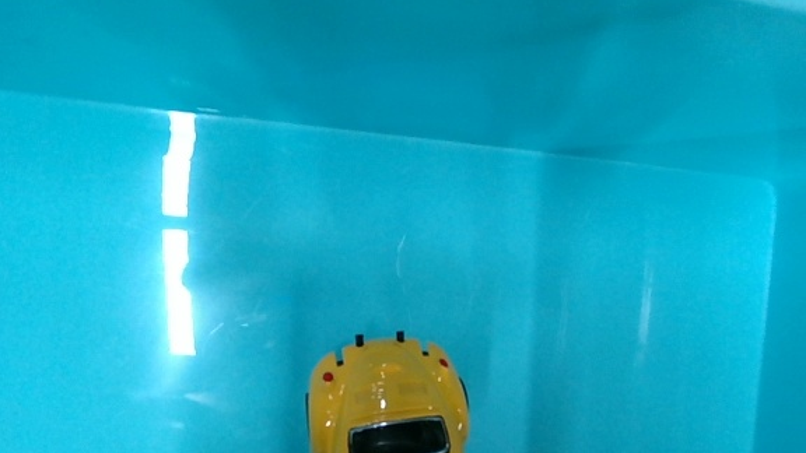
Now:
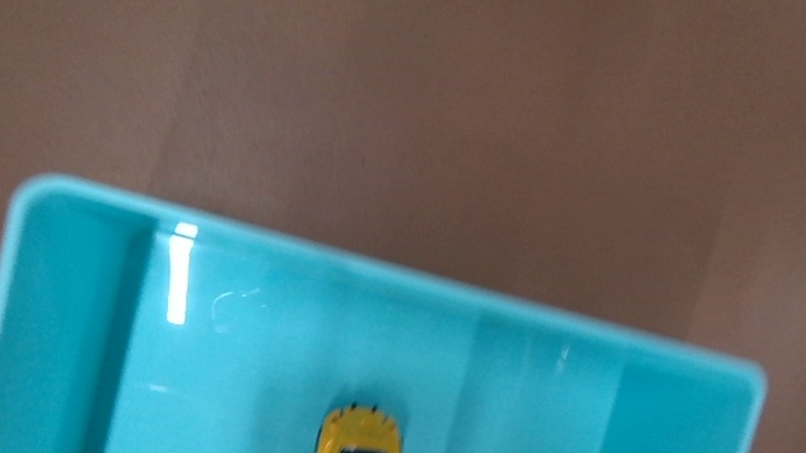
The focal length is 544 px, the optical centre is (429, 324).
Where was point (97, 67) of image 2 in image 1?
out of view
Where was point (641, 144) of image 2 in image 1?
out of view
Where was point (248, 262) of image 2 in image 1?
[138, 124]
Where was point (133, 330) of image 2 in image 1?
out of view
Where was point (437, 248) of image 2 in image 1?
hidden
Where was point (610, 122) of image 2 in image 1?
out of view
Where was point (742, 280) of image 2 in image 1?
out of view
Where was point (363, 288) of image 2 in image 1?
[343, 142]
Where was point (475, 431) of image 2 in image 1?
[568, 351]
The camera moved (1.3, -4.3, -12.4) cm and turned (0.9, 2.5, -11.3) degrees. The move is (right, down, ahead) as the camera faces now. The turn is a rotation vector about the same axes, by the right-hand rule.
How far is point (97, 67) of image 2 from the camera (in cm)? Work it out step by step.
In image 1: out of view, so can't triangulate
Estimated depth: about 26.0 cm
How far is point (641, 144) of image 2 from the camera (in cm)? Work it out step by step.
In image 1: out of view, so can't triangulate
Estimated depth: about 34.0 cm
